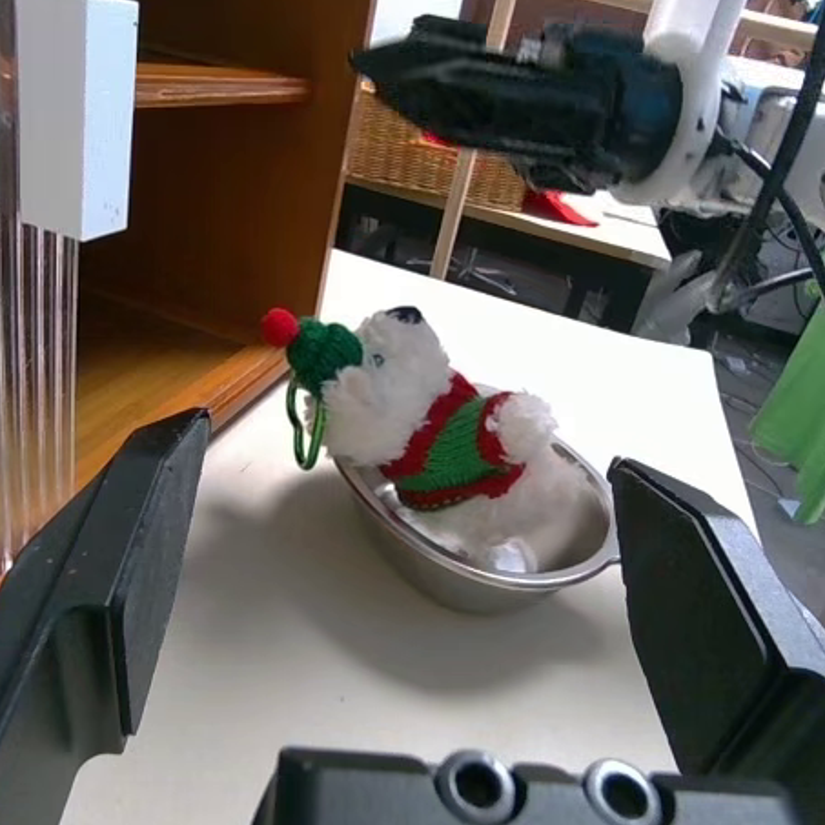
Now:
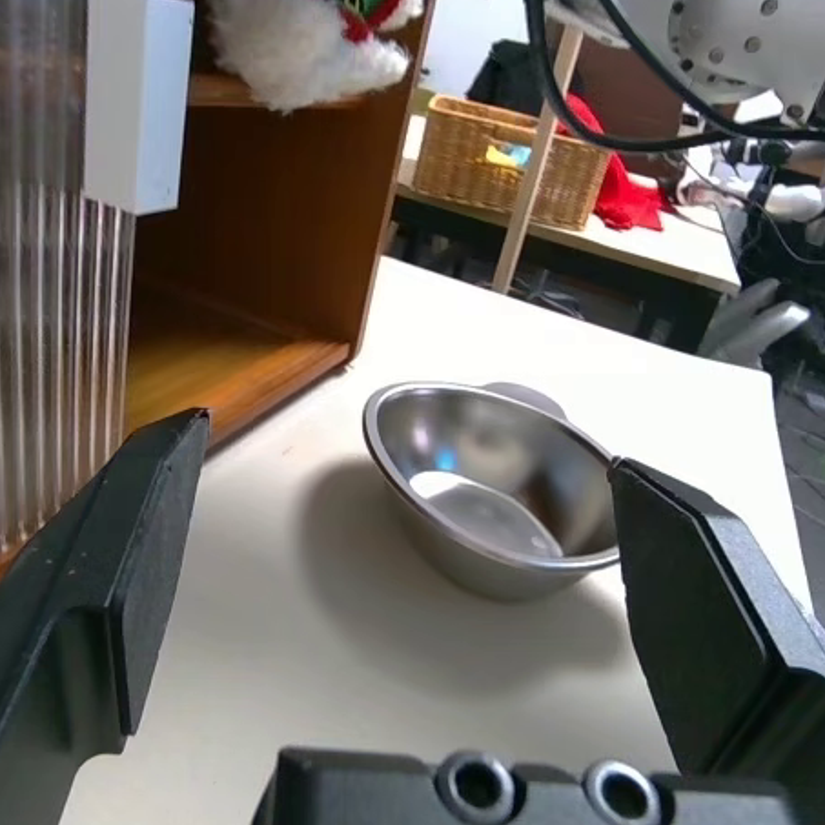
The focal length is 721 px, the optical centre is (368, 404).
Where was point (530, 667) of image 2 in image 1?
[519, 681]
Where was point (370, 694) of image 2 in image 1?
[361, 729]
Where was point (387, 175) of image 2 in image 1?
[335, 172]
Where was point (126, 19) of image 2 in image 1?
[62, 21]
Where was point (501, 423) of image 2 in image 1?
hidden
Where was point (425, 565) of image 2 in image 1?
[402, 581]
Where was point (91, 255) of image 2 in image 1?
[32, 285]
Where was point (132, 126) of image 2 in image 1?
[74, 141]
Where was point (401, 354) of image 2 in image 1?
hidden
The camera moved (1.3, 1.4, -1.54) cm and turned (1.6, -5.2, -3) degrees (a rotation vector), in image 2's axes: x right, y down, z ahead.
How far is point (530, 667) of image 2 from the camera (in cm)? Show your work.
In image 1: (519, 681)
Lens distortion: small
Without the rotation = (519, 681) rotated by (-1.6, 5.2, 3) degrees = (575, 721)
Parallax in y = 721 - 667 = 54 px
Pixels from centre = 721 - 404 = 317 px
Depth = (focal length * move down - pixels from centre * move ahead) / parallax = (721 * 1.4 - 317 * (-1.54)) / 54 = (1009.4 - (-488.18)) / 54 = 1497.58 / 54 = 27.7 cm
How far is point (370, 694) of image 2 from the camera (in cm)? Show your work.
In image 1: (361, 729)
Lens distortion: small
Without the rotation = (361, 729) rotated by (-1.6, 5.2, 3) degrees = (409, 755)
Parallax in y = 755 - 694 = 61 px
Pixels from centre = 755 - 404 = 351 px
Depth = (focal length * move down - pixels from centre * move ahead) / parallax = (721 * 1.4 - 351 * (-1.54)) / 61 = (1009.4 - (-540.54)) / 61 = 1549.94 / 61 = 25.4 cm
